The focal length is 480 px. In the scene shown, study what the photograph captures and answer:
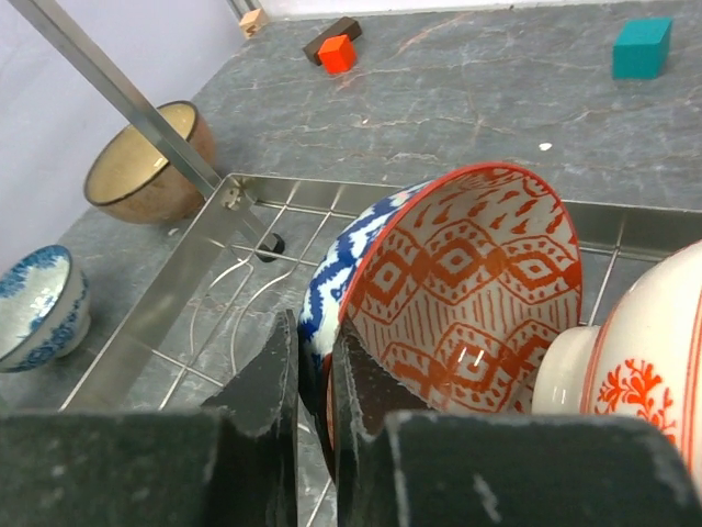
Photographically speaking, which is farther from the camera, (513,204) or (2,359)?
(2,359)

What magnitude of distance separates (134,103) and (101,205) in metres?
0.164

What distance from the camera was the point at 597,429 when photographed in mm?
35

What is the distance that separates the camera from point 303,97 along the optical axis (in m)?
0.484

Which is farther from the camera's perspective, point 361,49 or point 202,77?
point 202,77

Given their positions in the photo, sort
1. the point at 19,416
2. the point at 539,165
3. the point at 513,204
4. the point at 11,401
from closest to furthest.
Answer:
the point at 19,416
the point at 513,204
the point at 539,165
the point at 11,401

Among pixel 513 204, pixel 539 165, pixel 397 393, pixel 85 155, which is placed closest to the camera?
pixel 397 393

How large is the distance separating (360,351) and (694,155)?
258mm

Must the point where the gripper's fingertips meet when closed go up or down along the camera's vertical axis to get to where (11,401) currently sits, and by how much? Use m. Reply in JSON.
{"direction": "down", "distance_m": 0.104}

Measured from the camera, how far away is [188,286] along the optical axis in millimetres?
330

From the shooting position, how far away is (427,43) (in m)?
0.443

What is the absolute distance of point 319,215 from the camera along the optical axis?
1.185 ft

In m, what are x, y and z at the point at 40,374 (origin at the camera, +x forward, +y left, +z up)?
(0.401, 0.275, -0.099)

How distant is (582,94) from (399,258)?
0.800 feet

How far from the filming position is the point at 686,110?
286mm

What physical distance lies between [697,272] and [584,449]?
0.281ft

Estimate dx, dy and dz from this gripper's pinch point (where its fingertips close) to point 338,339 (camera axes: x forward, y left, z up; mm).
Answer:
(-36, -7, -1)

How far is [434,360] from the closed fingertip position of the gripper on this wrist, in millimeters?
53

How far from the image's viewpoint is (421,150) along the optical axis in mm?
361

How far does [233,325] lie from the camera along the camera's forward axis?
33.8 cm

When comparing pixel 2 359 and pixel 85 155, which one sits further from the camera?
pixel 85 155

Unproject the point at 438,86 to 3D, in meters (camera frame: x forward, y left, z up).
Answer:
(0.399, -0.072, 0.147)

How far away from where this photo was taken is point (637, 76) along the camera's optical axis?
0.313m

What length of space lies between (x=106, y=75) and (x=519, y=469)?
0.283 m

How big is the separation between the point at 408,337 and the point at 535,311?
0.161ft

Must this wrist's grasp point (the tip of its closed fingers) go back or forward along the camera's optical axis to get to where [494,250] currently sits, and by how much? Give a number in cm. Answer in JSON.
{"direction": "forward", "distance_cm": 2.3}

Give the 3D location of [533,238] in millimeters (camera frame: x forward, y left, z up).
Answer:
(167, -63, 8)
